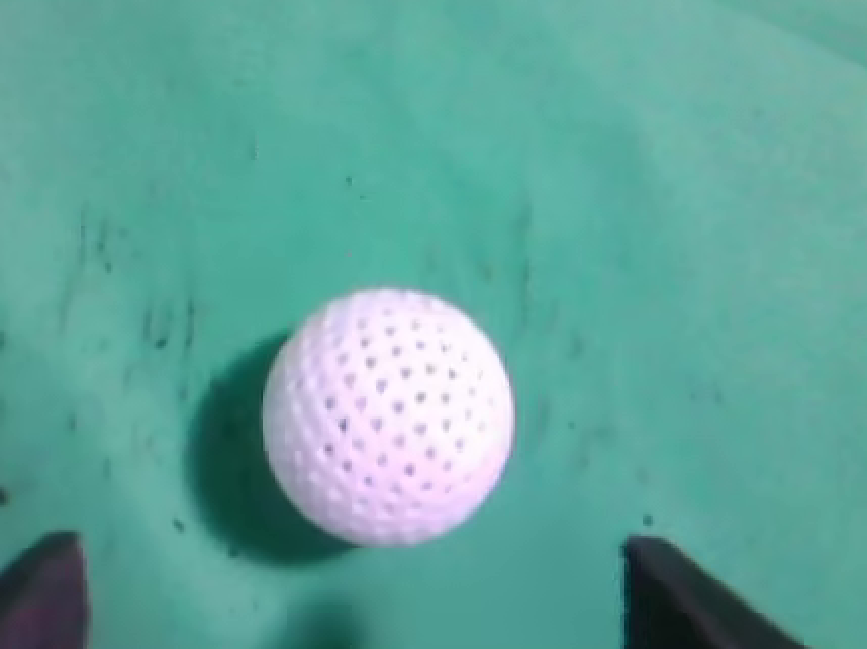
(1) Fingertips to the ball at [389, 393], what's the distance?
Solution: 3.2 centimeters
